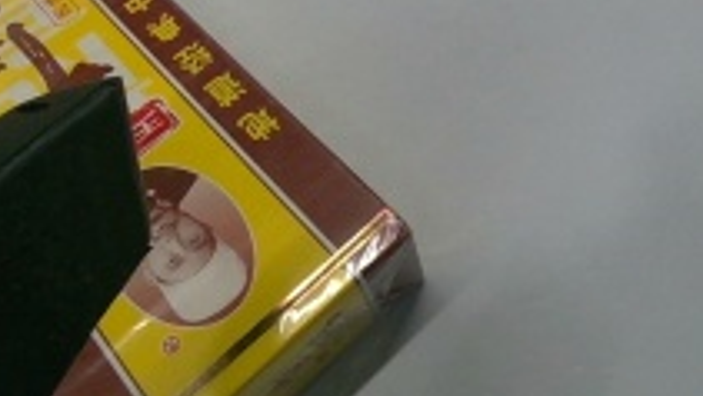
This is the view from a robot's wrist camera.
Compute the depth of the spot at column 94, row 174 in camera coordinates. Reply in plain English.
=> Somewhere near 8.4 cm.
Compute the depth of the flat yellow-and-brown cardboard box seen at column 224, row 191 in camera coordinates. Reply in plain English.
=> Somewhere near 12.9 cm.
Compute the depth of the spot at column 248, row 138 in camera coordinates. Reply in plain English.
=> Somewhere near 13.3 cm.
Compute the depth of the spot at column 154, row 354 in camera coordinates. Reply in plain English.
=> Somewhere near 11.9 cm.
